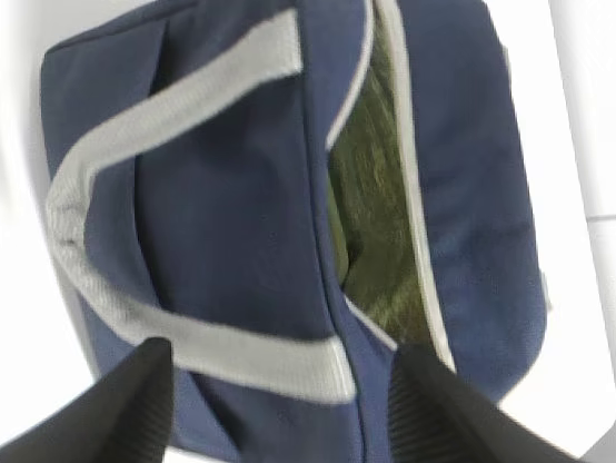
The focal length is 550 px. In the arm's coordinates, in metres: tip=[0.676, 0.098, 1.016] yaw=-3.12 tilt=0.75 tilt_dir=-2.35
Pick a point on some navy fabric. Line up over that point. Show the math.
Navy fabric: pixel (470, 161)
Where the gripper would land: (51, 345)
Offset right in the image ≈ 0.152 m
Offset up in the image ≈ 0.093 m
Image right, in the arm's axes = (cos(yaw), sin(yaw)) = (cos(-3.12), sin(-3.12)) = (-1.000, -0.022)
Image up, in the arm's axes = (-sin(yaw), cos(yaw)) = (0.022, -1.000)
Move = offset right × image right + offset up × image up = 0.152 × (-1.000, -0.022) + 0.093 × (0.022, -1.000) = (-0.150, -0.096) m
Goal = tip + move = (0.676, 0.098) + (-0.150, -0.096) = (0.526, 0.002) m
Length of the move = √((-0.150)² + (-0.096)²) = 0.178 m
Lined up before moving (within 0.02 m)? 0.178 ≥ 0.02, so no
